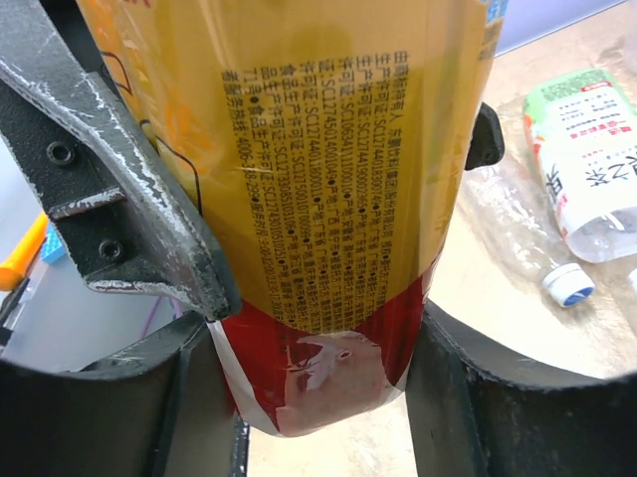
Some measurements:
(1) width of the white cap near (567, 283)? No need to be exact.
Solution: 30 mm or so.
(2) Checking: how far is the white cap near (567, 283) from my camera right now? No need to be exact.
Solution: Roughly 303 mm from the viewpoint.
